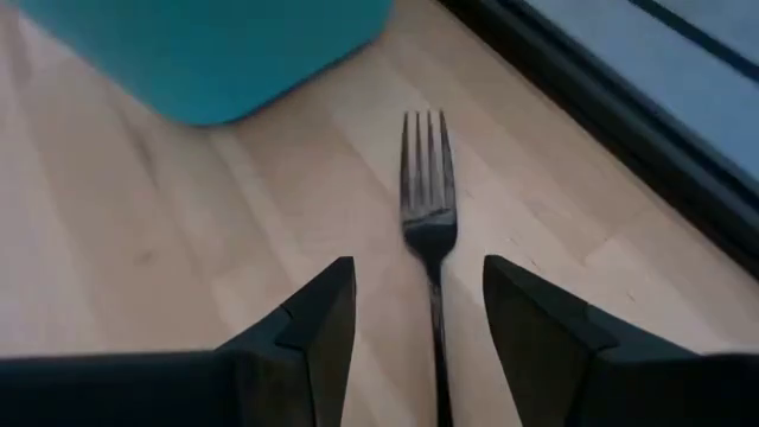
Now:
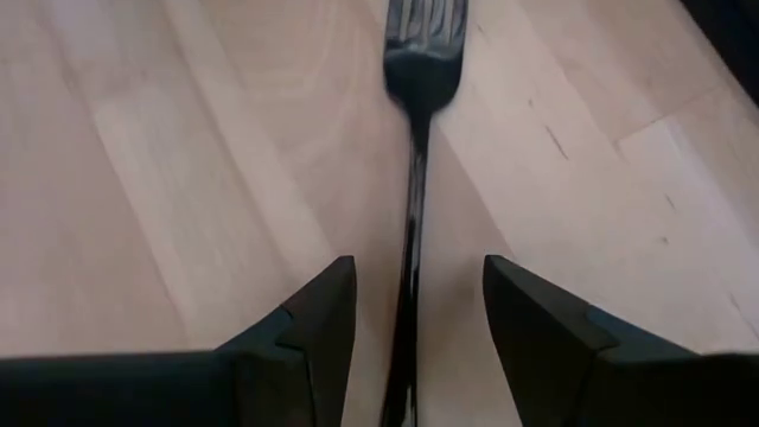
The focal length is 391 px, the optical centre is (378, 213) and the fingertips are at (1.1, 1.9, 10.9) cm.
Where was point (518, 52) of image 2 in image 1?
[498, 206]
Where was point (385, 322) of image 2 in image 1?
[427, 408]
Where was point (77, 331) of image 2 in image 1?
out of view
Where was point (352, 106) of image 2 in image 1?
[385, 262]
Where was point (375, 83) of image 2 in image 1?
[398, 244]
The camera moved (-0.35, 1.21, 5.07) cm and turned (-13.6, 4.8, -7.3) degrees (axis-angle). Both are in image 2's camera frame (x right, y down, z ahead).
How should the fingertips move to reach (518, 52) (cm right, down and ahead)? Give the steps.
Match in image 1: (498, 206)
Lens distortion: small
Corrected for the turn = (498, 206) rotated by (13.6, -4.8, 7.3) degrees = (472, 126)
Disparity in y = 126 - 52 = 74 px
Pixels from centre = 126 - 213 = -87 px
Depth = (focal length * move down - pixels from centre * move ahead) / disparity = (391 * 1.21 - (-87) * 5.07) / 74 = (473.11 - (-441.09)) / 74 = 914.2 / 74 = 12.4 cm
Right of the camera = (x - centre x) * depth / focal length = (518 - 378) * 12.4 / 391 = 4.4 cm
Down from the camera = (y - centre y) * depth / focal length = (52 - 213) * 12.4 / 391 = -5.1 cm
Offset = (right, down, depth) - fingertips = (4.4, -5.1, 12.4) - (1.1, 1.9, 10.9) = (3.3, -7.0, 1.5) cm
Would the fingertips close on that exact spot? no
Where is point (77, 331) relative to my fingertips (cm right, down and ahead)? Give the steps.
Match in image 1: out of view, so can't triangulate
Depth: about 10.4 cm
Right of the camera = (x - centre x) * depth / focal length = (77 - 378) * 10.4 / 391 = -8.0 cm
Down from the camera = (y - centre y) * depth / focal length = (331 - 213) * 10.4 / 391 = 3.1 cm
Offset = (right, down, depth) - fingertips = (-8.0, 3.1, 10.4) - (1.1, 1.9, 10.9) = (-9.1, 1.2, -0.5) cm
Would the fingertips close on that exact spot? no
